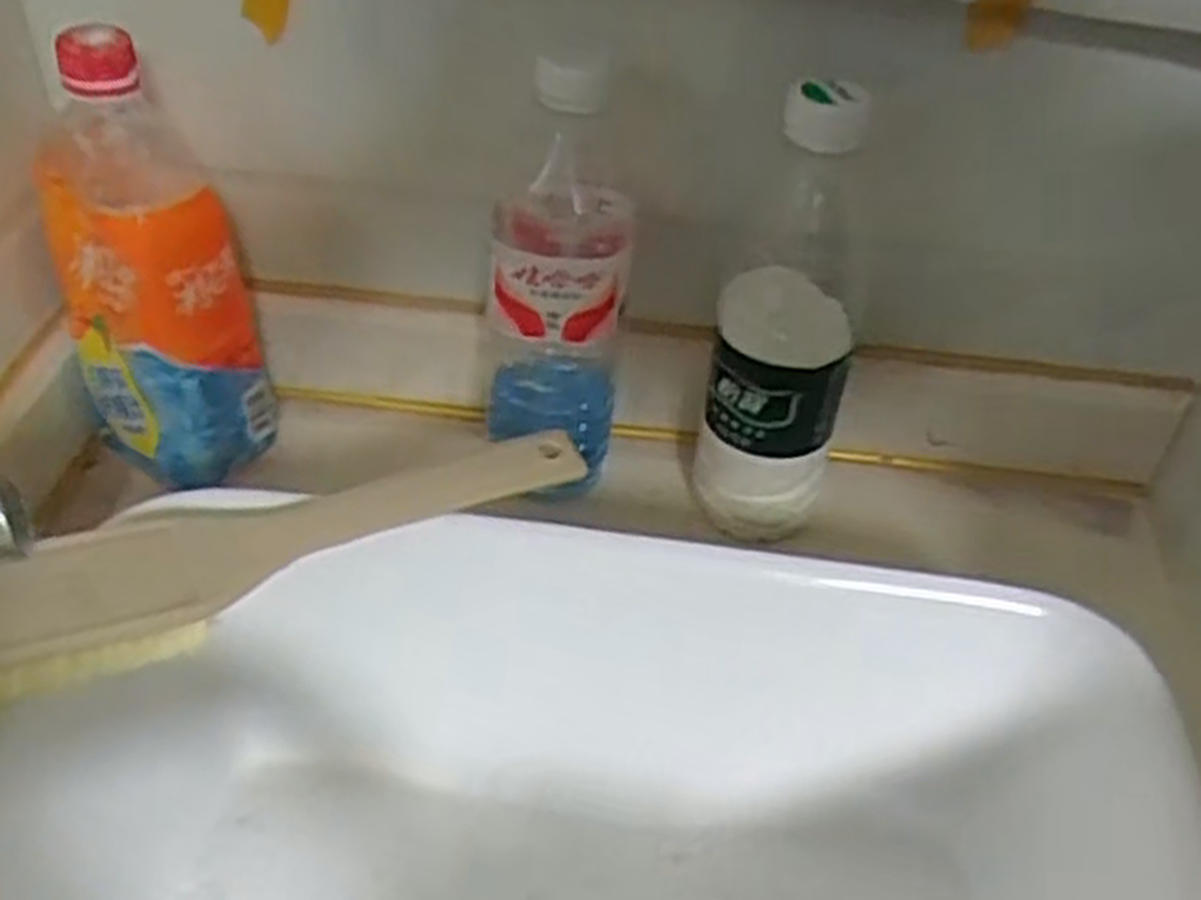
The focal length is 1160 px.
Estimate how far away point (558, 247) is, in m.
0.525
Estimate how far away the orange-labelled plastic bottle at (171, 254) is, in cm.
53.3
